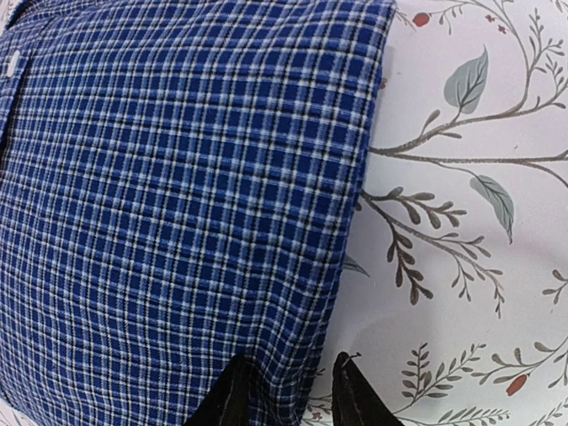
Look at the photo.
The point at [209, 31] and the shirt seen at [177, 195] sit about 6 cm from each other.
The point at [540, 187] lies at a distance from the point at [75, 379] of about 21 cm.
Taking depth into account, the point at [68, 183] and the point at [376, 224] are 12 cm apart.
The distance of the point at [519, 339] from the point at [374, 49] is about 12 cm.
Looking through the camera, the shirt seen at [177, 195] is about 10 cm away.
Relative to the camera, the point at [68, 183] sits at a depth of 10 cm.
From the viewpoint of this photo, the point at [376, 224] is 10 cm away.
